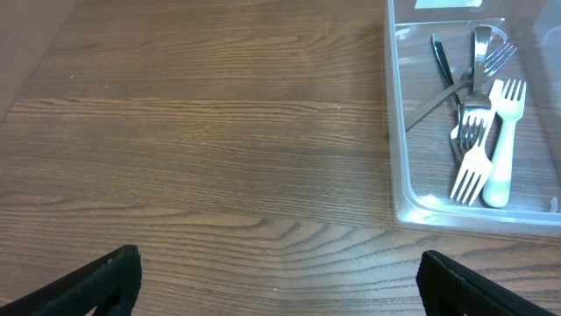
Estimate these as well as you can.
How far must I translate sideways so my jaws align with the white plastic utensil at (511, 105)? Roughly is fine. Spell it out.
right: twenty-seven centimetres
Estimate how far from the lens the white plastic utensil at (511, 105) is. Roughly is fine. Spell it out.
thirty-three centimetres
